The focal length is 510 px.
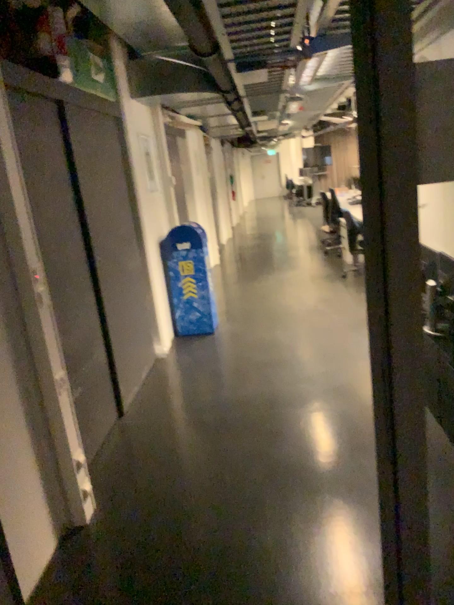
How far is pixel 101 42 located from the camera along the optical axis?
142 inches

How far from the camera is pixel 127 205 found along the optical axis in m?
3.94

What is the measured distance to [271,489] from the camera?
8.00ft

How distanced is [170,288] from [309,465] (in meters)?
2.65

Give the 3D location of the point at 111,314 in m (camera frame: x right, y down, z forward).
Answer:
(-0.76, 0.12, 3.35)

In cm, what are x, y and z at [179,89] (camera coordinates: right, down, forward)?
(-40, -180, 442)

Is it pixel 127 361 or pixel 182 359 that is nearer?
pixel 127 361

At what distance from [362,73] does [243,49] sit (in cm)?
175

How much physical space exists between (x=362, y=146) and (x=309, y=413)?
2.42 metres

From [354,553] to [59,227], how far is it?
83.0 inches

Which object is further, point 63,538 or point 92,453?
point 92,453

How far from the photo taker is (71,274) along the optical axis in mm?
2859

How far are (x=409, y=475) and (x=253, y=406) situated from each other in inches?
91.0

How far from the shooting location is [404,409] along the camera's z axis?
3.29ft

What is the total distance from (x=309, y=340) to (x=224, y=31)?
261cm

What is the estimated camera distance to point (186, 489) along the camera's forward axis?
8.27 feet

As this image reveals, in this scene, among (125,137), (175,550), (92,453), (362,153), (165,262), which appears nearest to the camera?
(362,153)

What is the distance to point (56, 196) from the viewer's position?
8.97ft

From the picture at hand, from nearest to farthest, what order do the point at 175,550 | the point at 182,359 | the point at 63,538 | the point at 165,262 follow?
1. the point at 175,550
2. the point at 63,538
3. the point at 182,359
4. the point at 165,262

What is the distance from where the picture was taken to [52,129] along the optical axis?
2.76m

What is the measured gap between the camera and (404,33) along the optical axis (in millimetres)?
863

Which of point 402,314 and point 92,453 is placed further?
point 92,453

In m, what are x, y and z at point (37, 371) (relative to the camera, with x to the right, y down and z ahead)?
(-0.80, 0.32, 2.15)
